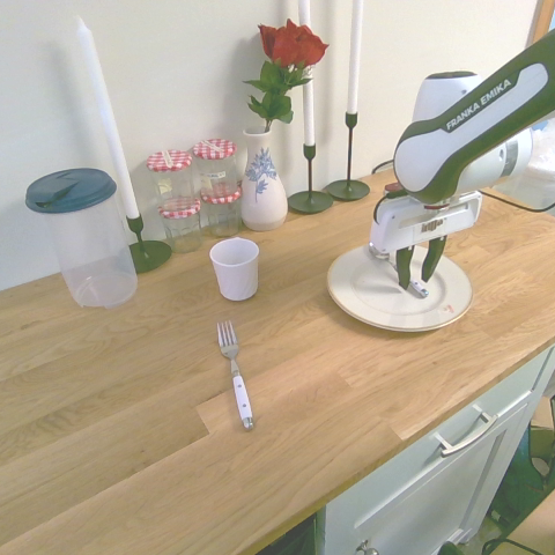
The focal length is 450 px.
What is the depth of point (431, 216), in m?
0.709
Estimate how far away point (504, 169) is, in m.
0.546
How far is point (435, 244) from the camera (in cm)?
75.5
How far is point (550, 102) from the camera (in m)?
0.395
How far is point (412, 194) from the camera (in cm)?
55.0
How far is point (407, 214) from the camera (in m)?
0.679
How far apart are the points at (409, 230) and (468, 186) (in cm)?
16.9
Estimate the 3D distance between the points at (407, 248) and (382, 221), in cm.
8.3
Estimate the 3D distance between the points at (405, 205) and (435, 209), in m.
0.049
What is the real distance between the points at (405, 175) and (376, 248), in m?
0.175
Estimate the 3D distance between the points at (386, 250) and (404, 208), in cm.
6.9
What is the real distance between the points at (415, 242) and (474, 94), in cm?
29.8
